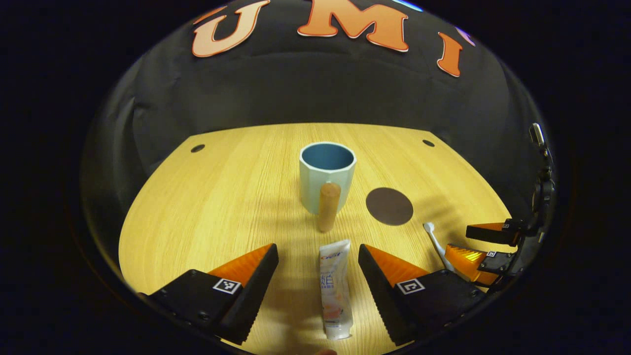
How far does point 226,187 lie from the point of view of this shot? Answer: 26.5 cm.
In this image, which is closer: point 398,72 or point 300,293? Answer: Point 300,293.
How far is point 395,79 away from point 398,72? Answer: 3.6 cm.
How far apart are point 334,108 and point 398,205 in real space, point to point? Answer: 40.1 cm.
